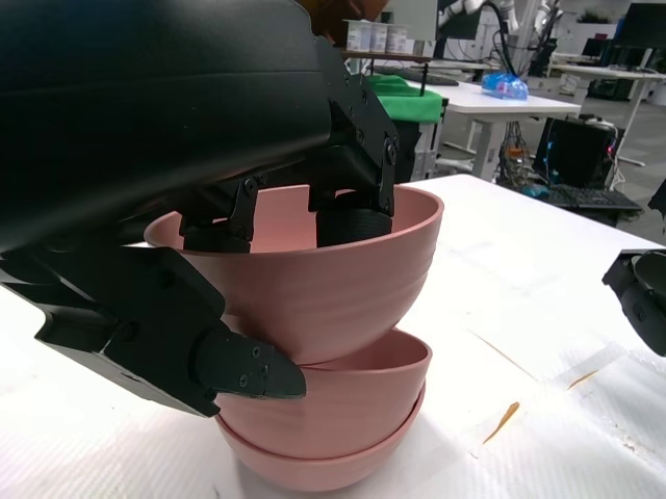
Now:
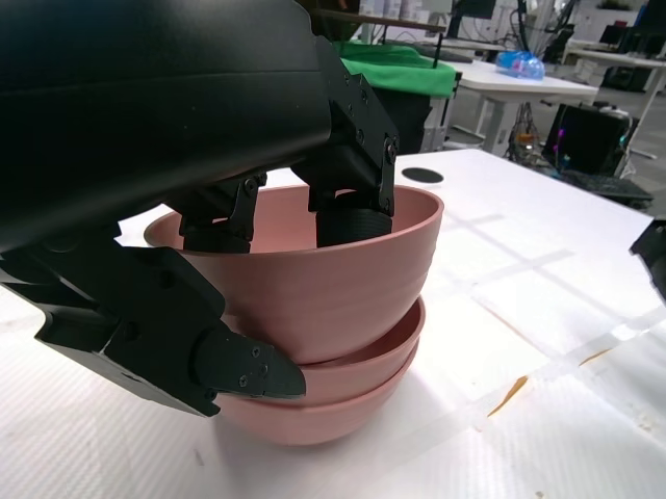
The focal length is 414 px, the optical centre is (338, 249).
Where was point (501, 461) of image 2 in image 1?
[496, 486]
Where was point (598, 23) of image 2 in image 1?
[580, 36]
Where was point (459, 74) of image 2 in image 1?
[446, 100]
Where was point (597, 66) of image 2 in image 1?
[581, 79]
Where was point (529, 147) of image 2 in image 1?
[519, 160]
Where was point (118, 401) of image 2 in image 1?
[140, 447]
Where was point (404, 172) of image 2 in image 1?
hidden
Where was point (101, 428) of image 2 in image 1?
[127, 473]
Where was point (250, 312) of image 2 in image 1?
moved
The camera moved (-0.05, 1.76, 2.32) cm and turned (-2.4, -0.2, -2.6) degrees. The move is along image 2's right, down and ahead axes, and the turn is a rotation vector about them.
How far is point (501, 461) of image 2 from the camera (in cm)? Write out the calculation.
In image 1: (496, 486)
Lens distortion: small
Corrected for the turn = (496, 486) rotated by (2.4, 0.2, 2.6) degrees = (484, 471)
Disparity in x = 484 − 501 = -17 px
Pixels from centre = 484 − 338 = 146 px
Depth = (focal length × move right − pixels from centre × move ahead) ÷ disparity = (414 × (-0.05) − 146 × 2.32) ÷ (-17) = (-20.7 − 338.72) ÷ (-17) = -359.42 ÷ (-17) = 21.1 cm
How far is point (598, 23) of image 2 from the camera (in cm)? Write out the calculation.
In image 1: (580, 36)
Lens distortion: small
Corrected for the turn = (580, 36) rotated by (2.4, 0.2, 2.6) degrees = (597, 25)
Disparity in y = 25 − 23 = 2 px, too small to triangulate
Depth by eye ≈ 495.4 cm
